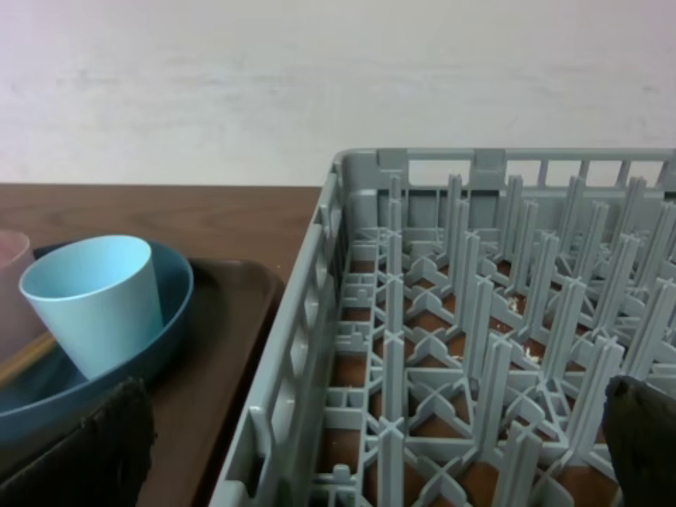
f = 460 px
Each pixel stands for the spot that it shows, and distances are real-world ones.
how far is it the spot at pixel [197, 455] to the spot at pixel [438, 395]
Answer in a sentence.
The distance separating the spot at pixel [197, 455] and the spot at pixel [438, 395] is roughly 15.4cm.
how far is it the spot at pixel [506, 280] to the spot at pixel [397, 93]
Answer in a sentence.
The distance separating the spot at pixel [506, 280] and the spot at pixel [397, 93] is roughly 27.2cm.
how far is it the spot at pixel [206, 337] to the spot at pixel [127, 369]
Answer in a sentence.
The distance separating the spot at pixel [206, 337] and the spot at pixel [127, 369] is roughly 8.7cm.
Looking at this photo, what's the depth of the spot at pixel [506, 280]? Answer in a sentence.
From the viewpoint of this photo, the spot at pixel [506, 280] is 41.2cm away.
